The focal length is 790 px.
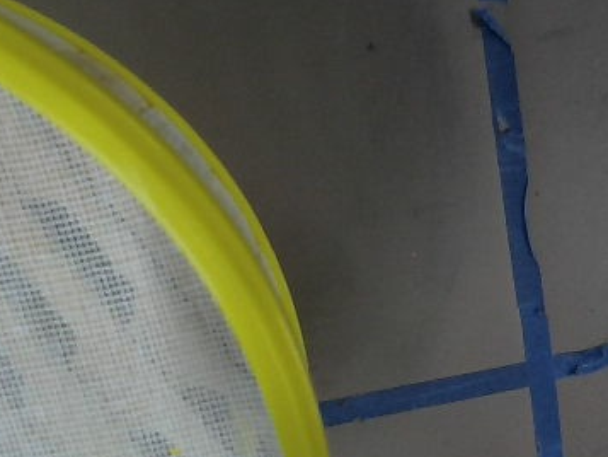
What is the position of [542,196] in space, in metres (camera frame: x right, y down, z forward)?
(0.084, -0.011, 0.287)

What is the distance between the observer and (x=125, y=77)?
0.138m

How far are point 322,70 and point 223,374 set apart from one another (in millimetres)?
139

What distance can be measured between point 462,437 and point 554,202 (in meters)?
0.093

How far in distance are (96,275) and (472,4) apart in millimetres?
172

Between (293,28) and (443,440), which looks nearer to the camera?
(293,28)

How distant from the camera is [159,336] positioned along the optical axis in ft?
0.526

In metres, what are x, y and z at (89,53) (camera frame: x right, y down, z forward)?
(-0.037, -0.030, 0.135)

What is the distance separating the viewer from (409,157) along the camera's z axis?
278 mm

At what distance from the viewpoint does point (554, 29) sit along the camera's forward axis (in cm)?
27.6

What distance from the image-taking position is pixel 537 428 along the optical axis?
0.303 metres

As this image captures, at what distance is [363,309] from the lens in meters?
0.286

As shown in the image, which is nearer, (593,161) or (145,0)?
(145,0)

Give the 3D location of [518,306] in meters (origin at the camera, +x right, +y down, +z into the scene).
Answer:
(0.078, 0.028, 0.293)

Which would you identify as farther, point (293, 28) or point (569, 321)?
point (569, 321)

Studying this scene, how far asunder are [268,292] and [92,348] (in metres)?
0.053

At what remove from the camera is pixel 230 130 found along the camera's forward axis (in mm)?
268

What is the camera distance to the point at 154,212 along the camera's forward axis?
0.124m

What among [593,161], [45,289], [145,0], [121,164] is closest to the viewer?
[121,164]

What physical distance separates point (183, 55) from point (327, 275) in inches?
3.58

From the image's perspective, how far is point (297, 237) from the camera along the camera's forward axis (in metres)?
0.278

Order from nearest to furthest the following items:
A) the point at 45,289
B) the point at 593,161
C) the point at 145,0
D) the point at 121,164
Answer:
the point at 121,164 → the point at 45,289 → the point at 145,0 → the point at 593,161
